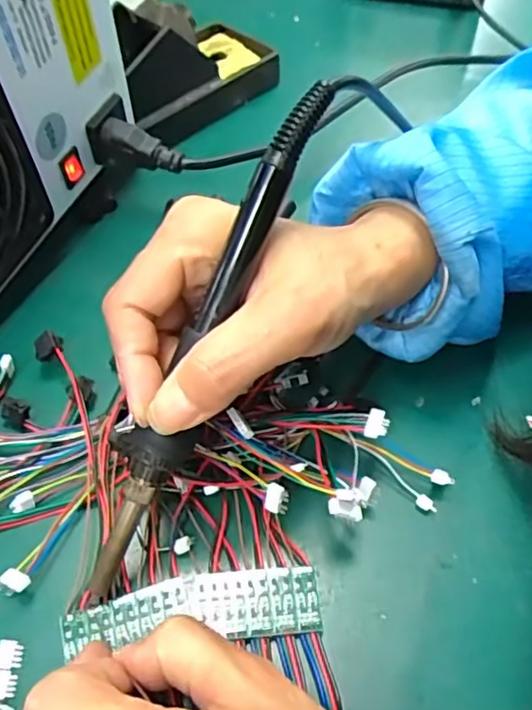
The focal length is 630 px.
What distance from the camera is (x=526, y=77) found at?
34.5 cm

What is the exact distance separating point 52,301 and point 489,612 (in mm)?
265

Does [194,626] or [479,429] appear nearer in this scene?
[194,626]

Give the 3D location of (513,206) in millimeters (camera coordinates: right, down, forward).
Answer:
(111, -67, 279)

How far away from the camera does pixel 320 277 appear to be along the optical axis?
8.71 inches

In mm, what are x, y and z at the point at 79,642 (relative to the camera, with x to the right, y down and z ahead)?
(-70, 109, 238)

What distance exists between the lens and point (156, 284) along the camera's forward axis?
0.22m

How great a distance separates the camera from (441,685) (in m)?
0.24

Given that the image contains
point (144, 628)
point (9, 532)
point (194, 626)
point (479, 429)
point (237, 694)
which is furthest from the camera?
point (479, 429)

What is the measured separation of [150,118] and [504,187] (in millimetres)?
244

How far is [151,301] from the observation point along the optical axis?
219mm

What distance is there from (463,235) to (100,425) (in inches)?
7.04

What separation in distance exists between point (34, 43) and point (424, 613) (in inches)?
11.95

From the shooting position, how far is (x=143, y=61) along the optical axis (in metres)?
0.39

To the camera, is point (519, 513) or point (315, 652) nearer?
point (315, 652)

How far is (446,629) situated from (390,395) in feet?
0.37

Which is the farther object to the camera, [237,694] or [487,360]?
[487,360]

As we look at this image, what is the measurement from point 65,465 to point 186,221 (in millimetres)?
130

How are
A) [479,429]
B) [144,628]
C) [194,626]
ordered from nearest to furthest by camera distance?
[194,626]
[144,628]
[479,429]

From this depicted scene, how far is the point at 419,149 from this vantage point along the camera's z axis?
0.25 m

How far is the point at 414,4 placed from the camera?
602mm

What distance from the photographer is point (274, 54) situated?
18.89 inches

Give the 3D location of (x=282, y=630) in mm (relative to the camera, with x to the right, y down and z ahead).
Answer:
(6, 107, 243)
